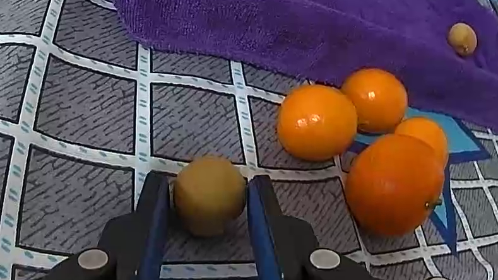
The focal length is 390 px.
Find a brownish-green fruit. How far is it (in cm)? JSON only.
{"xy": [211, 195], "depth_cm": 11.0}
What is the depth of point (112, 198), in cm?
11.5
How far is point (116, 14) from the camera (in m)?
0.170
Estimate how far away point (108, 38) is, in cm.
15.9
